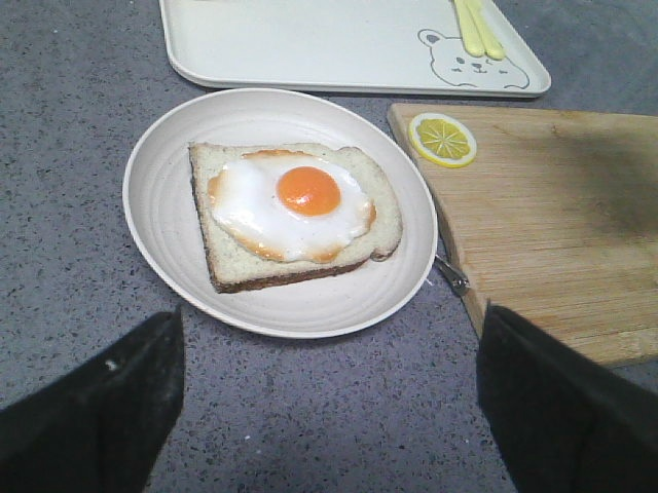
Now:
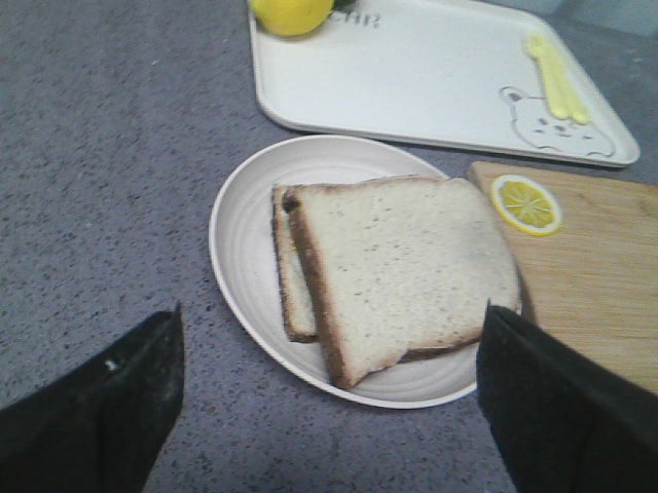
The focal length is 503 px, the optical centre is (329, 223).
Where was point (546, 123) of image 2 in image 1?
[463, 62]
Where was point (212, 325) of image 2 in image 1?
[137, 288]
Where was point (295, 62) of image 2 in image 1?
[205, 20]
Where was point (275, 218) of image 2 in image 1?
[193, 176]
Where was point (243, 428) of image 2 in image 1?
hidden
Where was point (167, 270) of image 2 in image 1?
[85, 240]
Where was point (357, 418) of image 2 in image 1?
[289, 355]
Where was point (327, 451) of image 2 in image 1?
[262, 388]
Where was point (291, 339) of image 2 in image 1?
[218, 290]
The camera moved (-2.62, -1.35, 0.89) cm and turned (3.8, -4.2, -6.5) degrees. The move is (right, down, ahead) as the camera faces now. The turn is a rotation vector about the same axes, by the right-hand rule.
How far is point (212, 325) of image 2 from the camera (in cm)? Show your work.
Same point in image 1: (137, 288)
Lens distortion: small
With the camera's turn undone = (137, 288) rotated by (-3.8, 4.2, 6.5) degrees = (169, 300)
Shift in x = 169 − 212 = -43 px
Pixels from centre = 169 − 329 = -160 px
Depth = (focal length × move right − pixels from centre × move ahead) / shift = (503 × (-2.62) − (-160) × 0.89) / (-43) = (-1317.86 − (-142.4)) / (-43) = -1175.46 / (-43) = 27.3 cm
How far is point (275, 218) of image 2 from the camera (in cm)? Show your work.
Same point in image 1: (193, 176)
Lens distortion: small
With the camera's turn undone = (193, 176) rotated by (-3.8, 4.2, 6.5) degrees = (237, 197)
Shift in x = 237 − 275 = -38 px
Pixels from centre = 237 − 329 = -92 px
Depth = (focal length × move right − pixels from centre × move ahead) / shift = (503 × (-2.62) − (-92) × 0.89) / (-38) = (-1317.86 − (-81.88)) / (-38) = -1235.98 / (-38) = 32.5 cm
